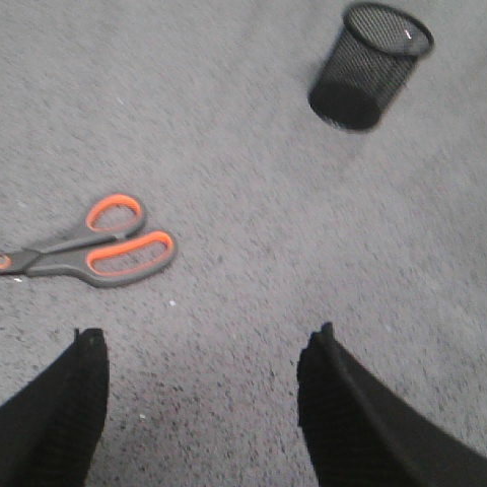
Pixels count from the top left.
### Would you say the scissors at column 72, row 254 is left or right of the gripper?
left

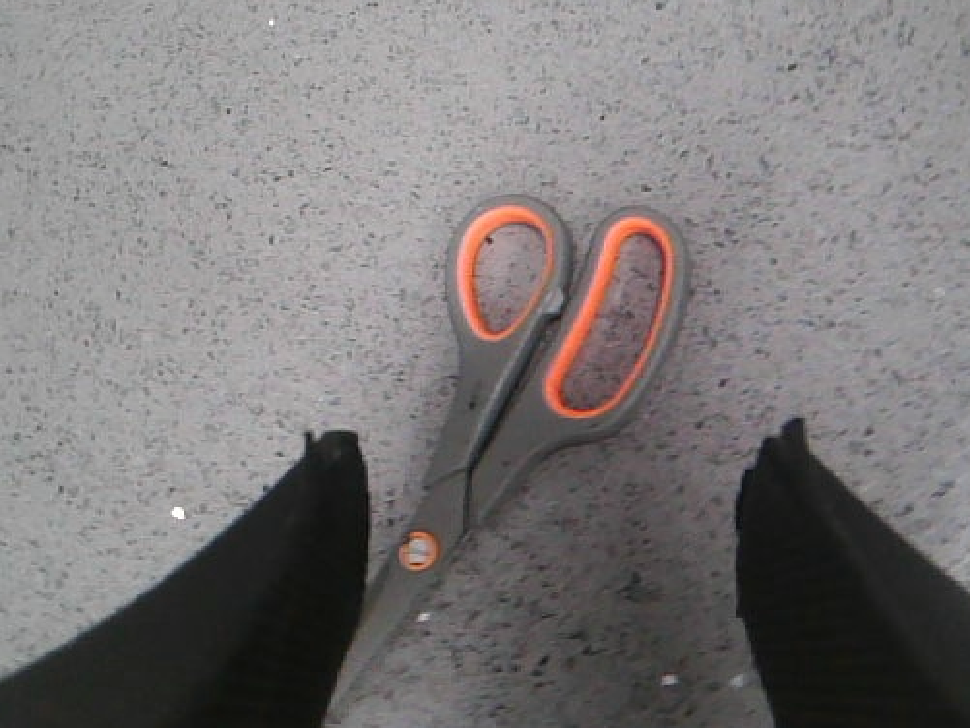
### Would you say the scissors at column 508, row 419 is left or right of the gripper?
left

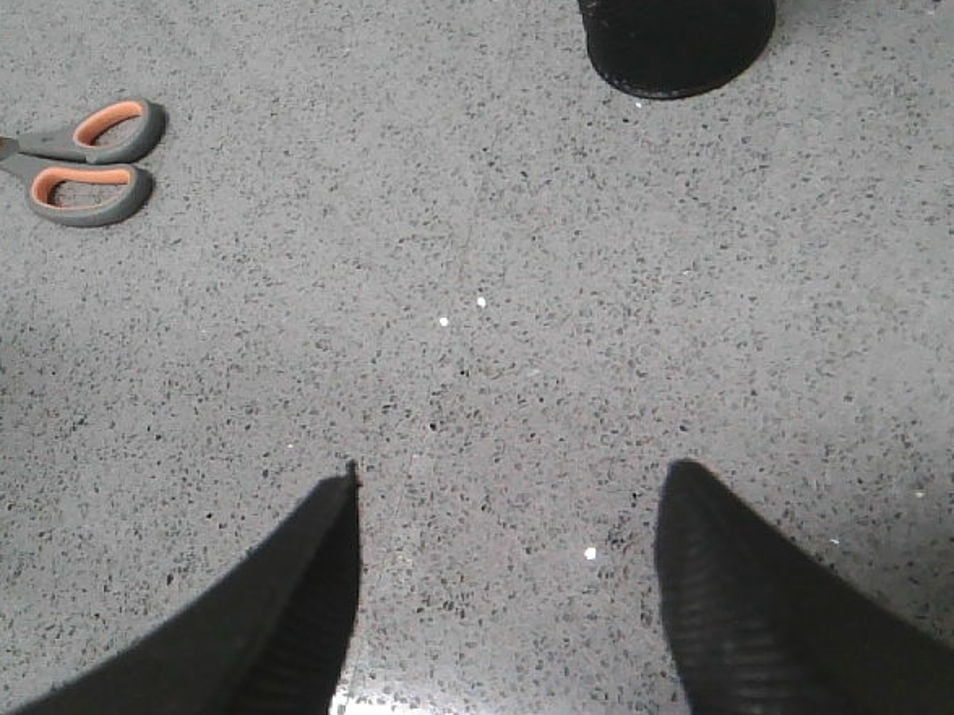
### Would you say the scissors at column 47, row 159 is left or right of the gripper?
left

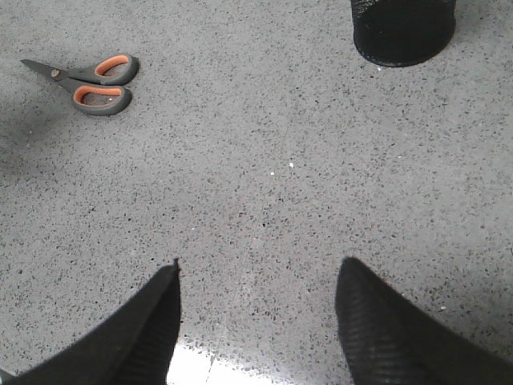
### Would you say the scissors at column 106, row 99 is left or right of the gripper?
left

